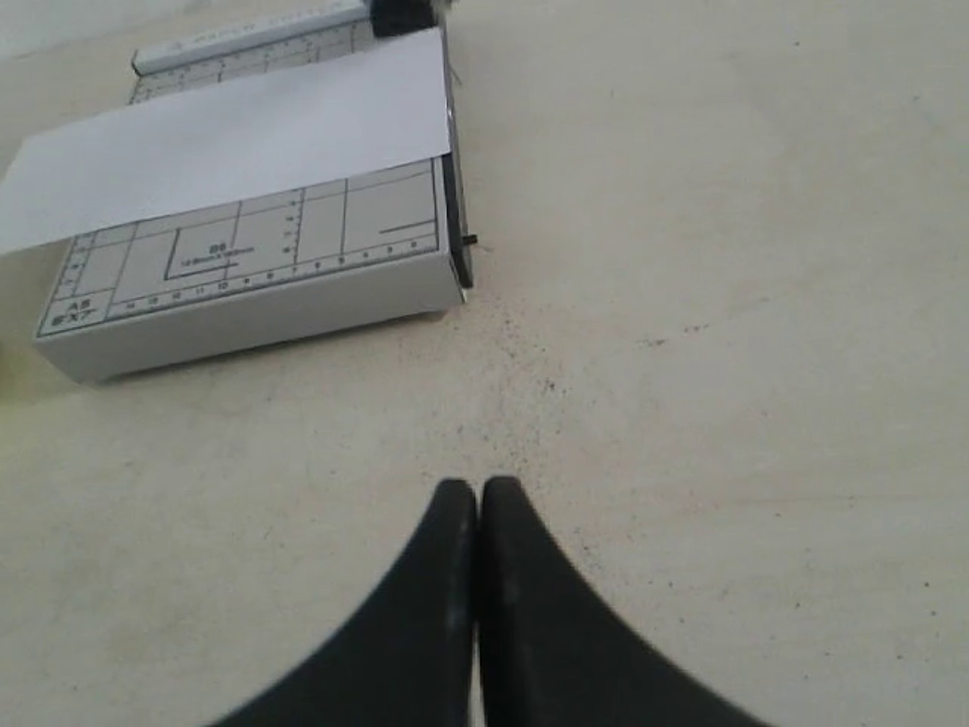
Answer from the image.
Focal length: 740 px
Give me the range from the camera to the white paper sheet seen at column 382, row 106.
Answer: 361 mm
